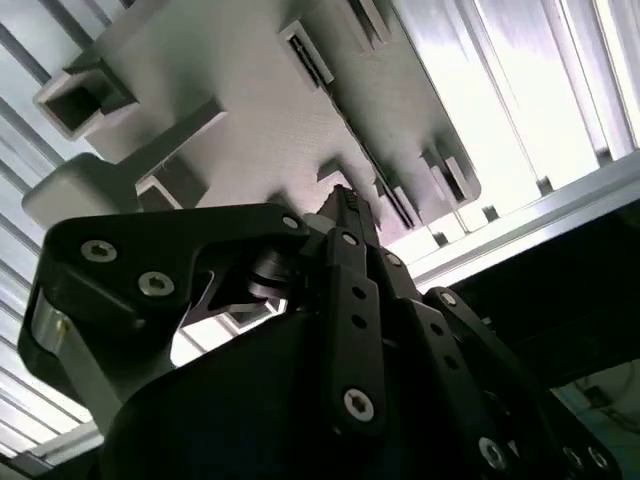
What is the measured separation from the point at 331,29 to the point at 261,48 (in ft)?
0.14

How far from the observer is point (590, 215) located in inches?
11.00

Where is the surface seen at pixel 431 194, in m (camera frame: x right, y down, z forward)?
(0.078, -0.029, 0.273)

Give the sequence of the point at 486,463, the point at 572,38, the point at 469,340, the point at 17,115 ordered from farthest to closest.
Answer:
the point at 17,115 → the point at 572,38 → the point at 469,340 → the point at 486,463

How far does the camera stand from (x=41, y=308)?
0.256ft

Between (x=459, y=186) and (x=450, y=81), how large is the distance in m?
0.06

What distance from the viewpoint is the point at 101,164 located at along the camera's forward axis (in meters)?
0.14

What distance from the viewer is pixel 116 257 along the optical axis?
7.7 cm

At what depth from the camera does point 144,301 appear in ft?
0.23

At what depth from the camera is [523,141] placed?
10.11 inches

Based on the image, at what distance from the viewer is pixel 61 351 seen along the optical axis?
0.261ft

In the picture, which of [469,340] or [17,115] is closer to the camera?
[469,340]

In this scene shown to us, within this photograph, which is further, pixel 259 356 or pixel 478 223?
pixel 478 223

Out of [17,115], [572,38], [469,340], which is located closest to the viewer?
[469,340]

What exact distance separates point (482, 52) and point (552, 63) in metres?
0.04

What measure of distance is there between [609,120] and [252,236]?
0.26 meters

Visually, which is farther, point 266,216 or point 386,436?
point 266,216

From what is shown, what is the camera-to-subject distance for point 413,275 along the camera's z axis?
1.034ft

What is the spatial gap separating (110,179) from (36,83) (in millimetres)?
178

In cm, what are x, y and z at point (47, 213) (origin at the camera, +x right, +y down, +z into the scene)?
(-9.3, -0.8, 13.4)

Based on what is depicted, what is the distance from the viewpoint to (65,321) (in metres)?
0.08

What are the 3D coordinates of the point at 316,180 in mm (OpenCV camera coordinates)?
(-2, -37, 264)

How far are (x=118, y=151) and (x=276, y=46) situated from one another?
0.13 metres
